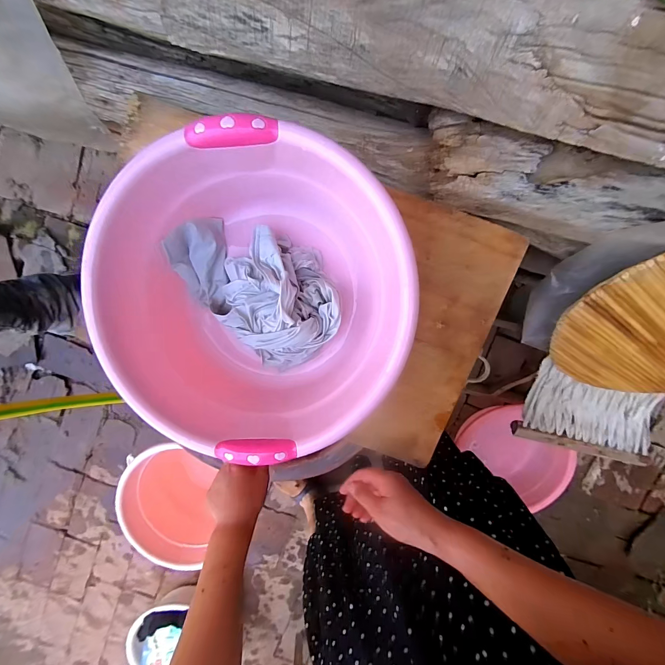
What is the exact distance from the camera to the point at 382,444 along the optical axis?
1.868 ft

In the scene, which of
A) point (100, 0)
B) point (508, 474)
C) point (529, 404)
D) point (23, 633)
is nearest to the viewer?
point (100, 0)

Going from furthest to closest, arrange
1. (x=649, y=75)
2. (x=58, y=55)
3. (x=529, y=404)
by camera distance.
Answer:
(x=529, y=404) → (x=58, y=55) → (x=649, y=75)

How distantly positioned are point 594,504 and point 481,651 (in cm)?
108.6

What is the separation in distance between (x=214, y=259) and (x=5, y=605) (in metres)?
1.816

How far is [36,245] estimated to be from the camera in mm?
954

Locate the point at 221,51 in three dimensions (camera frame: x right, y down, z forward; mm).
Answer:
(-132, -333, 378)

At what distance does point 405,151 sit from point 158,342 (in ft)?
1.561

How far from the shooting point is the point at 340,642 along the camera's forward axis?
0.528 m

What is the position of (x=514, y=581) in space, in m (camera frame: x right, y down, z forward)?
(0.177, 0.243, 0.315)

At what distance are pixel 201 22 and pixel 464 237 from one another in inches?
16.60

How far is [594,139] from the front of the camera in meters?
0.378

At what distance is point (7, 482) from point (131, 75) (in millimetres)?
1444

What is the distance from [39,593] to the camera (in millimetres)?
1286

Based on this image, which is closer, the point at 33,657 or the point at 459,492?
the point at 459,492

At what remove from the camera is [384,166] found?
1.696 ft

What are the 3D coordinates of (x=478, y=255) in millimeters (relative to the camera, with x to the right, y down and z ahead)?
(224, -118, 493)

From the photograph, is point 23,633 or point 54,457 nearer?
point 54,457

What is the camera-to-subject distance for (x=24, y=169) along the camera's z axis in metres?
0.943

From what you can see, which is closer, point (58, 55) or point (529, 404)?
point (58, 55)

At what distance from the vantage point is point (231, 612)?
358 mm

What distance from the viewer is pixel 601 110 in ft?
1.192

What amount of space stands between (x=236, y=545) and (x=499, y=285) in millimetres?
529
